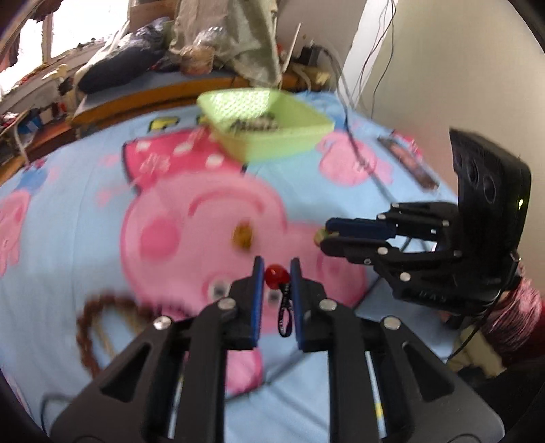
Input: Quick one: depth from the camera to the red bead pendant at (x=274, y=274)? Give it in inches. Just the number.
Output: 5
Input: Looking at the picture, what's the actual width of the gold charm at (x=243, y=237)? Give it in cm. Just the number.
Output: 2
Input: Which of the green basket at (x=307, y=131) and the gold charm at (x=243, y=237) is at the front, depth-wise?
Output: gold charm
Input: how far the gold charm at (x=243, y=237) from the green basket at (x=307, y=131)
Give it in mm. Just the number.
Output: 154
